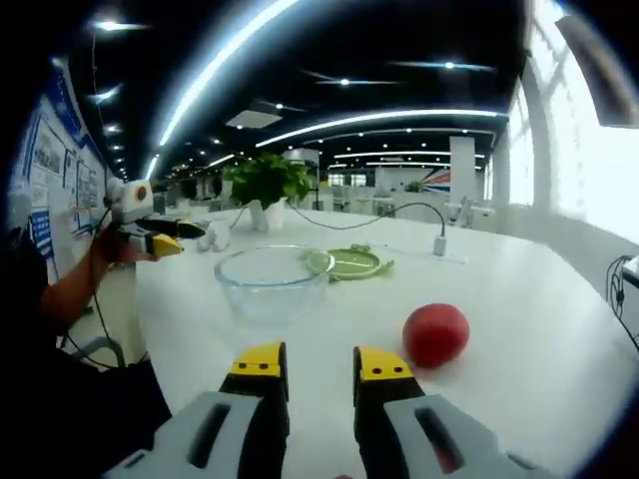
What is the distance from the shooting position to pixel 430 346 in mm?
157

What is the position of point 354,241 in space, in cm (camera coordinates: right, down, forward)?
(7.4, -1.3, 65.2)

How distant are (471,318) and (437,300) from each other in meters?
0.07

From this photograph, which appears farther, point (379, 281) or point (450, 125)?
point (450, 125)

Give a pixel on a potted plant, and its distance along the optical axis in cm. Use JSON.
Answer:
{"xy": [265, 185], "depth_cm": 71.7}

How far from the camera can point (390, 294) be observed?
12.80 inches

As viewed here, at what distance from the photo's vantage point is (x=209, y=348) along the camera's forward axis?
0.613 feet

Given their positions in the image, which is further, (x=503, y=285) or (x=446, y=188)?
(x=446, y=188)

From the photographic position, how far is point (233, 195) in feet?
2.32

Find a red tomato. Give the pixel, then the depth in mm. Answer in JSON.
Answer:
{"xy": [436, 334], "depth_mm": 157}

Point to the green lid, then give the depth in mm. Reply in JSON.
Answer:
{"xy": [344, 262], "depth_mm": 465}

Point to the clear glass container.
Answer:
(272, 279)

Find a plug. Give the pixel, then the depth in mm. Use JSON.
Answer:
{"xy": [439, 239], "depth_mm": 498}

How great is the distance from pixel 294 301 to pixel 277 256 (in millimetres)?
138

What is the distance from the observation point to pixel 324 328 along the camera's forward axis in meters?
0.24

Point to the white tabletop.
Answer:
(519, 299)

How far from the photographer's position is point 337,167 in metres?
5.49

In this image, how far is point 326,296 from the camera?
322 millimetres

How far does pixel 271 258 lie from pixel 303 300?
0.14 meters

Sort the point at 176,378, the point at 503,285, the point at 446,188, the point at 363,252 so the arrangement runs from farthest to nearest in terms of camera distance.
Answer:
the point at 446,188, the point at 363,252, the point at 503,285, the point at 176,378

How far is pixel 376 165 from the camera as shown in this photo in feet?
17.48

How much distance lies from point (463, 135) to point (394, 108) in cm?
237.3

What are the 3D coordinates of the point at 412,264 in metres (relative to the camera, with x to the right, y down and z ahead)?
(0.185, 0.043, 0.451)
